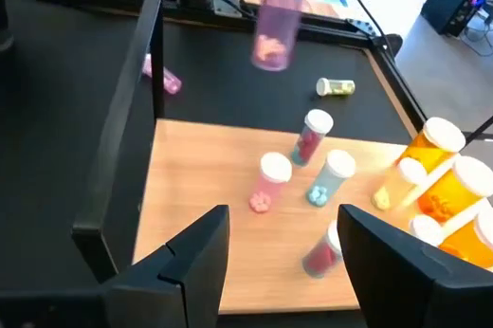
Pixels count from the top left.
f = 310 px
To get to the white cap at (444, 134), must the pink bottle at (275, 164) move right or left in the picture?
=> right
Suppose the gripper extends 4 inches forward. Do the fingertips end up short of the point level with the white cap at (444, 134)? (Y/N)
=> Y
